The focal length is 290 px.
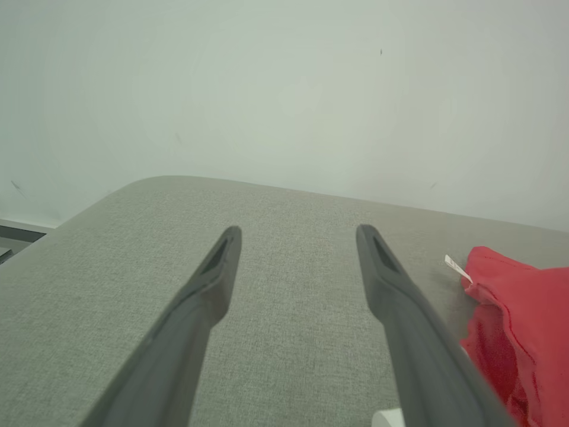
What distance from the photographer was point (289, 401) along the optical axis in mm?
187

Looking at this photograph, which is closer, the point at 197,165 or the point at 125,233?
the point at 125,233

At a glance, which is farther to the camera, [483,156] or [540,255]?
[483,156]

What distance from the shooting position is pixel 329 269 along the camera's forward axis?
298 mm

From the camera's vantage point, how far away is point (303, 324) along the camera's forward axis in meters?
0.237

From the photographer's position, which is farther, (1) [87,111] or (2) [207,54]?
(1) [87,111]

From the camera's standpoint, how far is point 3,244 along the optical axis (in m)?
0.740

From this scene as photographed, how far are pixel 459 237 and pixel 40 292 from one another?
1.608 feet

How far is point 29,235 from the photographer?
76.9cm

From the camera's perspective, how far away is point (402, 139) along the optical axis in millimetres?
605

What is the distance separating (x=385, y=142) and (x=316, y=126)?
153mm

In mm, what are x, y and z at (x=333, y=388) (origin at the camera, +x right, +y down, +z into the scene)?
(35, 125, 195)

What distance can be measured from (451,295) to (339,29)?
0.508 metres

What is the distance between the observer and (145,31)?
22.55 inches

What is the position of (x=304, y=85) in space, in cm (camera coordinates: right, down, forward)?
(4.1, -25.8, 58.4)

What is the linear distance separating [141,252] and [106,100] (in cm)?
49.3

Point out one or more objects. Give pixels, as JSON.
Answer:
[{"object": "jersey", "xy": [568, 332]}]

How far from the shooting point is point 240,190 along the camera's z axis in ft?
1.529
